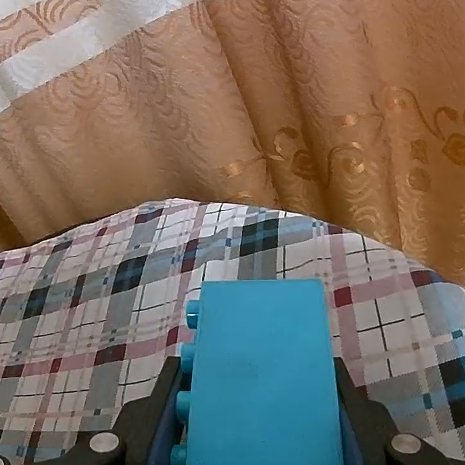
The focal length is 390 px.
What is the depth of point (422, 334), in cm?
13.7
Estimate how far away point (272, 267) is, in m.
0.191
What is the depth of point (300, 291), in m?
0.118
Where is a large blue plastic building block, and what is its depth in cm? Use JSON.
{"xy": [259, 410], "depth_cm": 9.4}
